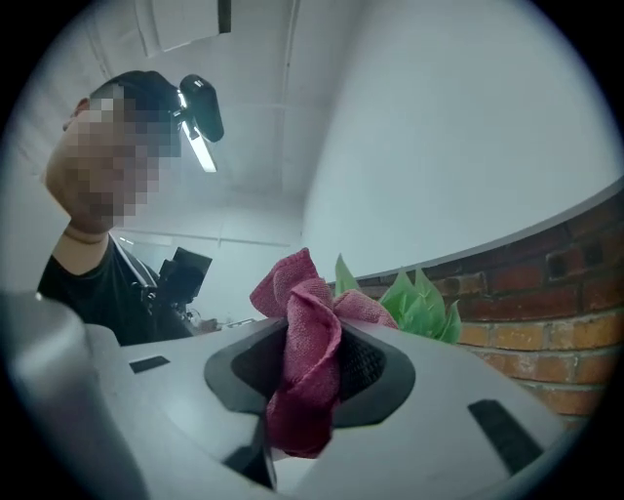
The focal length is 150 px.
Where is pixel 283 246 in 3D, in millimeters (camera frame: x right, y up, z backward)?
(-488, 12, -2588)

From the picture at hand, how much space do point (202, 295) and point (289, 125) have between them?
2879 mm

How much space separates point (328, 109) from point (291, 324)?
1.89m

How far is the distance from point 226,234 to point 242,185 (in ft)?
3.29

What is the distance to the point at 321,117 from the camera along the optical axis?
1.35m

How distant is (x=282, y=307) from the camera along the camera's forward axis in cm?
10.4

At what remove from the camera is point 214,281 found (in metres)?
2.25

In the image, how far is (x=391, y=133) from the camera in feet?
1.16

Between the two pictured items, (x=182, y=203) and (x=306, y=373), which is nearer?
(x=306, y=373)

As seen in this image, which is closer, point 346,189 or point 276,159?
point 346,189

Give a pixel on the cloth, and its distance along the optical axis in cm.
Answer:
(308, 361), 7.6 cm

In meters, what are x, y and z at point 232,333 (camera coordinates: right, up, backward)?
(-0.042, -0.046, -0.068)

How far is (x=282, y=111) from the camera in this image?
1.29 meters

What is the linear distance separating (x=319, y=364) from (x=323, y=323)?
0.03 meters

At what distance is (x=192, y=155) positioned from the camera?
2.06 meters

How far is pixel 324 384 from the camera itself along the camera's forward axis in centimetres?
7.0

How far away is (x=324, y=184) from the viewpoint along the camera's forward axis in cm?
122.6

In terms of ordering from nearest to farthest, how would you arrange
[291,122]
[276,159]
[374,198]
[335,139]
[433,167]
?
[433,167]
[374,198]
[335,139]
[291,122]
[276,159]
